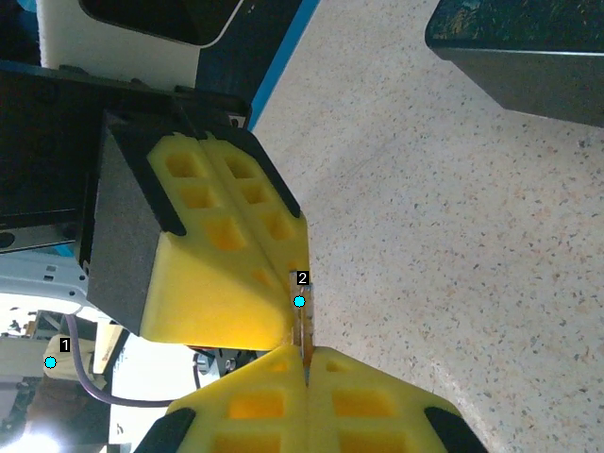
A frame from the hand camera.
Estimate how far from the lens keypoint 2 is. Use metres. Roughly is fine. 0.09 metres
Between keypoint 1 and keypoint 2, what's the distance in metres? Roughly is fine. 3.54 metres
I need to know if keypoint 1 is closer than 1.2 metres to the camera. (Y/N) N
